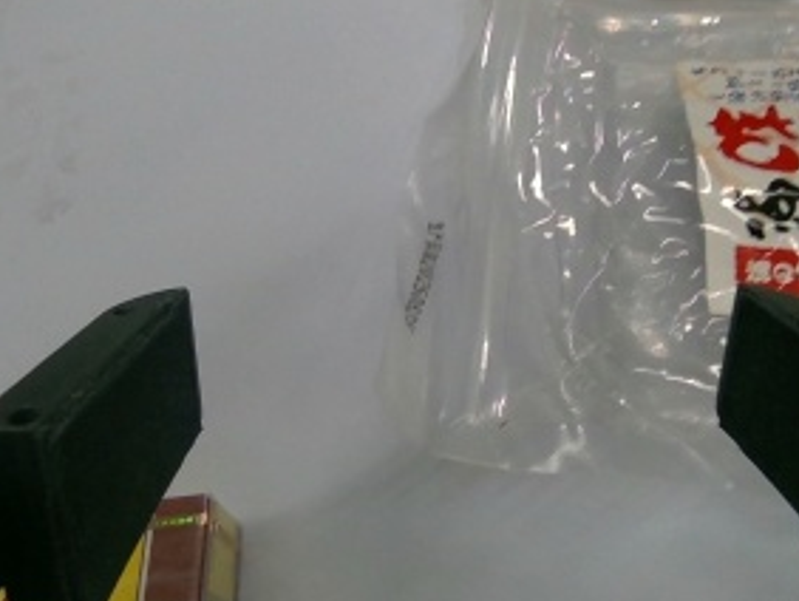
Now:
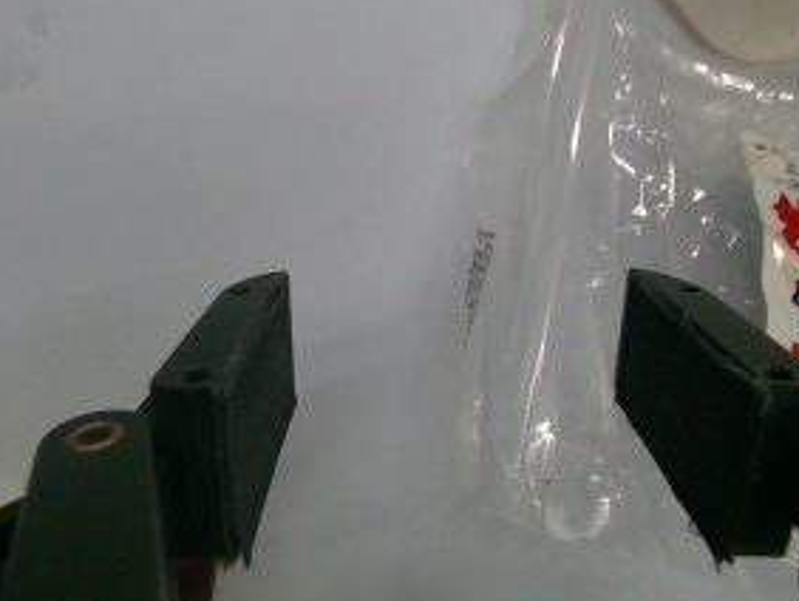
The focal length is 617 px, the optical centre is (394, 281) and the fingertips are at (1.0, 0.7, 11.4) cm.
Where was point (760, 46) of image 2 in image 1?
out of view
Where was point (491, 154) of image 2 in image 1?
[437, 153]
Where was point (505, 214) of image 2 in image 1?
[448, 203]
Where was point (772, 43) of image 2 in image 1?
out of view
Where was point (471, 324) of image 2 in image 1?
[423, 305]
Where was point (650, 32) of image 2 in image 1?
out of view
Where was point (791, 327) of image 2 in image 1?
[734, 232]
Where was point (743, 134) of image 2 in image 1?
[680, 65]
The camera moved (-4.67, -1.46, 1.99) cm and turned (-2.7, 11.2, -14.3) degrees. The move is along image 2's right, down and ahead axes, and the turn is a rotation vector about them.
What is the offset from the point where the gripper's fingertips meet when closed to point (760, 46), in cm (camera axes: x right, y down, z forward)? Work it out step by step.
Match in image 1: out of view, so can't triangulate
Estimated depth ≈ 23.4 cm
Right of the camera = (x - centre x) * depth / focal length = (760 - 394) * 23.4 / 617 = 13.9 cm
Down from the camera = (y - centre y) * depth / focal length = (46 - 281) * 23.4 / 617 = -8.9 cm
Offset = (right, down, depth) - fingertips = (13.9, -8.9, 23.4) - (1.0, 0.7, 11.4) = (12.9, -9.6, 12.0) cm
Is that point where the fingertips would close? no
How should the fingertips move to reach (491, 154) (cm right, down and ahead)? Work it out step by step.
Match in image 1: (437, 153)
Lens distortion: small
Corrected for the turn = (437, 153) rotated by (2.7, -11.2, 14.3) degrees = (351, 122)
Shift in x = 351 - 491 = -140 px
Pixels from centre = 351 - 394 = -43 px
Depth = (focal length * move right - pixels from centre * move ahead) / shift = (617 * (-4.67) - (-43) * 1.99) / (-140) = (-2881.39 - (-85.57)) / (-140) = -2795.82 / (-140) = 20.0 cm
Right of the camera = (x - centre x) * depth / focal length = (491 - 394) * 20.0 / 617 = 3.1 cm
Down from the camera = (y - centre y) * depth / focal length = (154 - 281) * 20.0 / 617 = -4.1 cm
Offset = (right, down, depth) - fingertips = (3.1, -4.1, 20.0) - (1.0, 0.7, 11.4) = (2.1, -4.8, 8.6) cm
Is that point where the fingertips would close? no
